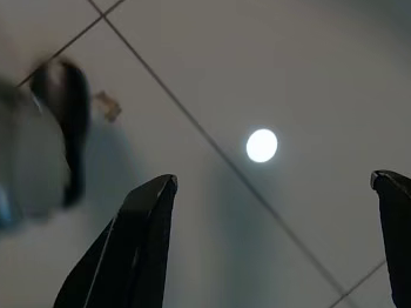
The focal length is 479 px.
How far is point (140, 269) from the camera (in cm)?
7.9
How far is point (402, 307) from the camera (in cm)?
9.8
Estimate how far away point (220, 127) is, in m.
0.719
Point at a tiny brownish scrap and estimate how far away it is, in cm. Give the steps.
Position in the image: (108, 107)
Edge pixels: (97, 91), (117, 118)
Span in the image = sqrt((117 - 97)**2 + (118 - 91)**2) = 34 px
Actual span ~ 4.7 cm
Depth = focal length * actual span / span in the image = 479 * 4.7 / 34 = 66.2 cm
